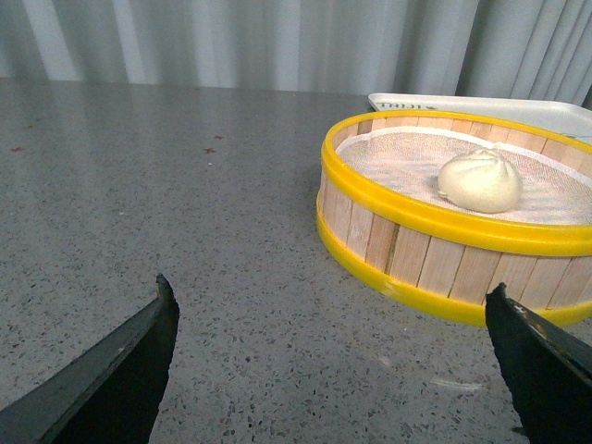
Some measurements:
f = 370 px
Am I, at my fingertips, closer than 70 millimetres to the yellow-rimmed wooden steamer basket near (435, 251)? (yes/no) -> No
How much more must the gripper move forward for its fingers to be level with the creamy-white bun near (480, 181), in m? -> 0.160 metres
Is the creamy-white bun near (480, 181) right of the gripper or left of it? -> Right
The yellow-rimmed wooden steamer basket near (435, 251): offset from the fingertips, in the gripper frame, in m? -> 0.066 metres right, then 0.040 metres down, then 0.087 metres forward
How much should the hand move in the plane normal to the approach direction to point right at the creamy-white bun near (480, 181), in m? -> 0.120 metres right, then 0.031 metres down
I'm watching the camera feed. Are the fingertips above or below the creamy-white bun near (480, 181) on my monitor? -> Below
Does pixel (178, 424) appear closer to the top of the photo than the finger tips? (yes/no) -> No
